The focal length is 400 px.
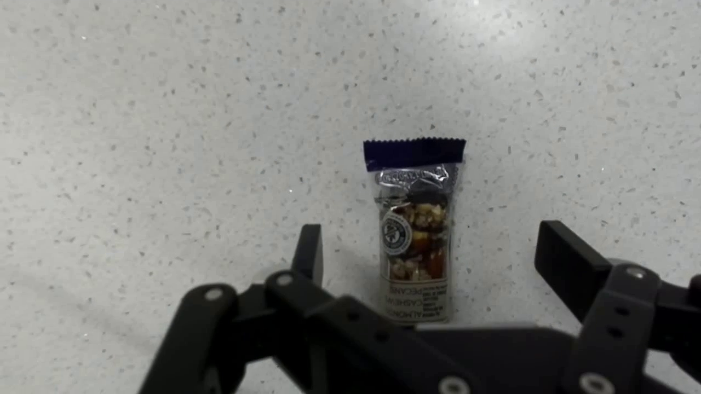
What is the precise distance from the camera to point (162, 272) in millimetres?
214

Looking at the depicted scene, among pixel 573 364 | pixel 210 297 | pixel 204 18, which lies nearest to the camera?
pixel 573 364

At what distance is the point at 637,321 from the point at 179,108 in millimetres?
194

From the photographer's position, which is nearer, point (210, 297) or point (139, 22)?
point (210, 297)

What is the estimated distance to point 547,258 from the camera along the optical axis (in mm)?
151

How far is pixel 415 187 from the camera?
0.611ft

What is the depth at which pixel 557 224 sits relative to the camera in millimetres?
151

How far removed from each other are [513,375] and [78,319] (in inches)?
9.26

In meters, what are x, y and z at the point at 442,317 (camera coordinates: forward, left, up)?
(0.198, -0.044, -0.062)

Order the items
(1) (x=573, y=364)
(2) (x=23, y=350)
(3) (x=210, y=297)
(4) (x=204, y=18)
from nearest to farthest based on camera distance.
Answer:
(1) (x=573, y=364), (3) (x=210, y=297), (4) (x=204, y=18), (2) (x=23, y=350)

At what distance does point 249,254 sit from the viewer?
0.210 meters

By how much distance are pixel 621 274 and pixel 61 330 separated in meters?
0.268

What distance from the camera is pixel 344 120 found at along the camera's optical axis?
194 mm

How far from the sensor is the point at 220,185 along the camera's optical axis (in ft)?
0.664

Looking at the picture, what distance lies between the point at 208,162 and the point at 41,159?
3.35 inches

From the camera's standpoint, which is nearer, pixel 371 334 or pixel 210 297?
pixel 371 334

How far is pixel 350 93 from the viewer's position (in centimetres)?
19.1

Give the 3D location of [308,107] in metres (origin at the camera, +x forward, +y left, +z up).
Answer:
(0.193, 0.022, 0.041)

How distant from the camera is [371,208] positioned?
0.203m

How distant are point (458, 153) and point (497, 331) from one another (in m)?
0.108

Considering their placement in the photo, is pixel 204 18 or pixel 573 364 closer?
pixel 573 364

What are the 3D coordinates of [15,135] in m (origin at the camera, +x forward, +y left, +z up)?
(0.199, 0.169, 0.028)

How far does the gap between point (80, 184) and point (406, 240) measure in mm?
167
